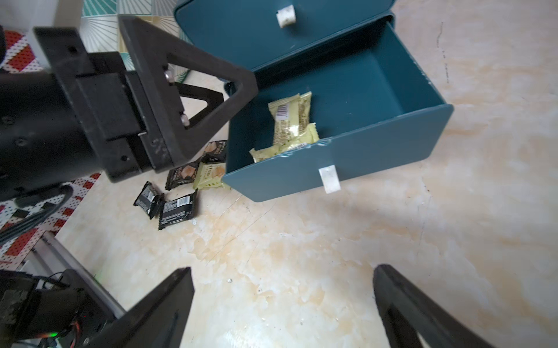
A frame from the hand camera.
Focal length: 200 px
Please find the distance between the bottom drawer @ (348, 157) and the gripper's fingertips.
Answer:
Approx. 0.115 m.
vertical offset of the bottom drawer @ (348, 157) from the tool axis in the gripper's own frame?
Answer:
Up 0.022 m.
